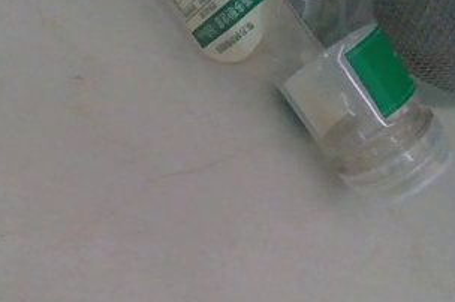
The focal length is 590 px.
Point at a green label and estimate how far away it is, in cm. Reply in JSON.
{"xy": [379, 71], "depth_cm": 20.1}
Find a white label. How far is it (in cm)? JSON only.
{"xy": [219, 3], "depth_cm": 19.2}
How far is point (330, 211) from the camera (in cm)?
24.4
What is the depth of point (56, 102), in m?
0.20
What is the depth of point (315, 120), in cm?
22.2
